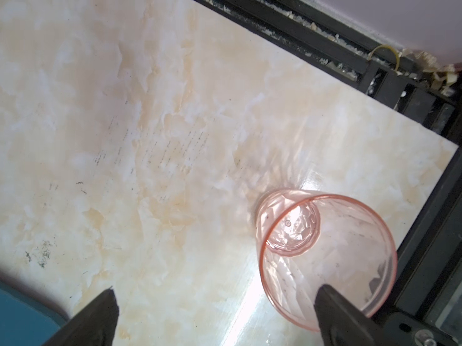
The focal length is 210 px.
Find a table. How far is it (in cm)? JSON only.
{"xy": [87, 130], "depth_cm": 19.9}
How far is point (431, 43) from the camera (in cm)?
19.3
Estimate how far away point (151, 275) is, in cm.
20.6
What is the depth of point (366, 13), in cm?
20.2
